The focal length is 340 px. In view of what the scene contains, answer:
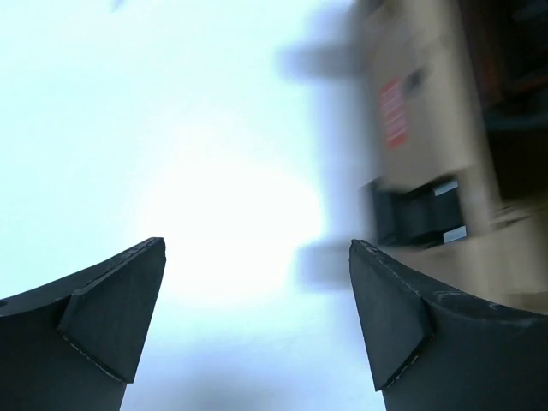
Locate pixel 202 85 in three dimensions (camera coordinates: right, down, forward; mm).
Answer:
(-82, -156, 423)

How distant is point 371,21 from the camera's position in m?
0.397

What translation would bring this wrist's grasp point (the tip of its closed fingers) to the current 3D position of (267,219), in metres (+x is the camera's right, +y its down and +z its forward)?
(0.005, -0.004, 0.241)

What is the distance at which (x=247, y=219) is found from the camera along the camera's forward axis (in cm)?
38.8

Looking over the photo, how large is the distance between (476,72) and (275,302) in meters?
0.309

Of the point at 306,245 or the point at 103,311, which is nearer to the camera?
the point at 103,311

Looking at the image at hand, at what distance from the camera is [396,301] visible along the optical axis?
0.094 m

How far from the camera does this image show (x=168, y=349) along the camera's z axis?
1.127ft

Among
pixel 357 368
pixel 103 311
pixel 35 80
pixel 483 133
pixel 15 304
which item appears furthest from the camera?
pixel 35 80

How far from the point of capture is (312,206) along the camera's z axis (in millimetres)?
401

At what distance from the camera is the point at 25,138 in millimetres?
378

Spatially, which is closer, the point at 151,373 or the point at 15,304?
the point at 15,304

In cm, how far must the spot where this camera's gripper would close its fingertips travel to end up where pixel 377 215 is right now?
13.3

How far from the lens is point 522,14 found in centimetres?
30.1

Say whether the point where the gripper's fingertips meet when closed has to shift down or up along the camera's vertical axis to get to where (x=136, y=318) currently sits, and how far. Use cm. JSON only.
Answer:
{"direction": "down", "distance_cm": 2.2}

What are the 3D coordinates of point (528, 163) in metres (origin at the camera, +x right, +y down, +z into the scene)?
(0.322, -0.055, 0.410)

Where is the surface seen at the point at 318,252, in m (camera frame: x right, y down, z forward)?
(0.058, 0.050, 0.389)

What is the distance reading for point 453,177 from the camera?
0.243 metres

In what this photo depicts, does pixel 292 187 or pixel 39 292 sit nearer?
pixel 39 292

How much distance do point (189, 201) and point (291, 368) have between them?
213mm

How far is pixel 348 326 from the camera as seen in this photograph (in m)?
0.372

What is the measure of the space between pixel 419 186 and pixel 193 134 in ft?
0.866

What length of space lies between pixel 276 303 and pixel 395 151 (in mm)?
205

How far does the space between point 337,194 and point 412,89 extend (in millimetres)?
149

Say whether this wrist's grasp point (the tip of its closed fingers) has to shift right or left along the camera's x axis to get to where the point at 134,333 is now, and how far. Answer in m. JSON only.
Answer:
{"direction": "left", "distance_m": 0.042}

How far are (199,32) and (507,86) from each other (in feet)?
1.189

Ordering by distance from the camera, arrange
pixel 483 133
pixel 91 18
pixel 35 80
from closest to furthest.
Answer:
pixel 483 133 < pixel 35 80 < pixel 91 18
